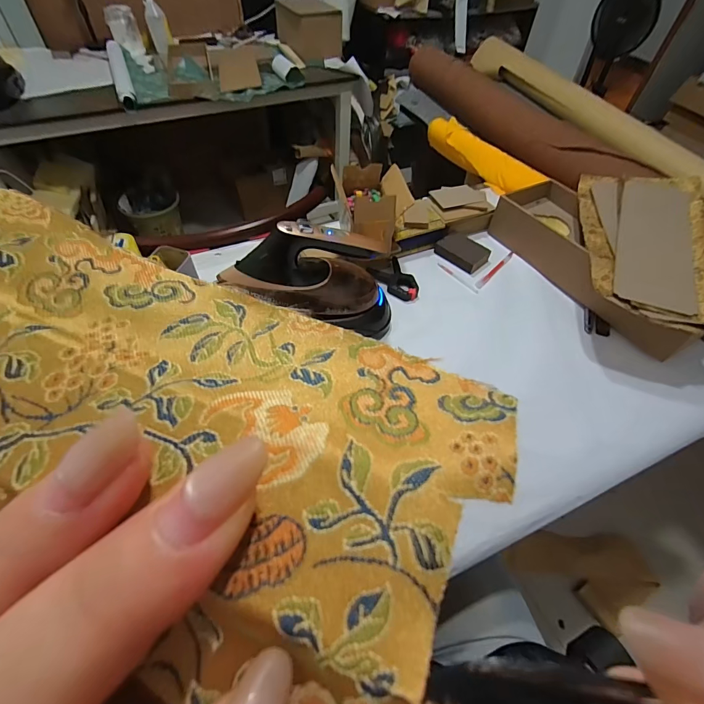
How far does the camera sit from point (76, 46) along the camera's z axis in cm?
154.9

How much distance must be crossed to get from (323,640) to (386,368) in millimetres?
55

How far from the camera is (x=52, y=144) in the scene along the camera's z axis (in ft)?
5.105

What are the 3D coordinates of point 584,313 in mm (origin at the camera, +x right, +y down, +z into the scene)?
(433, -72, 700)

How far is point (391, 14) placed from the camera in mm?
1823

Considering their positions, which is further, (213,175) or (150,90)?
(213,175)

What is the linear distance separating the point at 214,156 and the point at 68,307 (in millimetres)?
2350

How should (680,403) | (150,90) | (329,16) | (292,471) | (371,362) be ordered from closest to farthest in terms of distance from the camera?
(292,471) < (371,362) < (680,403) < (150,90) < (329,16)

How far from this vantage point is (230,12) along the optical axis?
1.820 meters

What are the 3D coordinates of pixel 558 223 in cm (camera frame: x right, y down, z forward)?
(44.8, -27.9, 81.8)

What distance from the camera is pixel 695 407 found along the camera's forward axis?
61.2 cm

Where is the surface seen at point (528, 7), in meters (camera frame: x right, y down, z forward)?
(0.959, -1.877, 2.052)

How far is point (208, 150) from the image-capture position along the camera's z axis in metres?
2.042

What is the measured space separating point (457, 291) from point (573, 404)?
0.288 m

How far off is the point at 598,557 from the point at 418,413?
1.313m

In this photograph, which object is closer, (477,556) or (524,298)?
(477,556)

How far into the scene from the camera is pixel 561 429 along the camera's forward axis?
56.8cm

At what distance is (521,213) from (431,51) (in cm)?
92.7

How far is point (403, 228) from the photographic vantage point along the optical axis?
77.4 cm

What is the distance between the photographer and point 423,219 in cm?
79.1

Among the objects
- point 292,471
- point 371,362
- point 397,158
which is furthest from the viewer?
point 397,158

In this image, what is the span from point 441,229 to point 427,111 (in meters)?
0.698

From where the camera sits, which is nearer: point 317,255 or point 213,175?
point 317,255
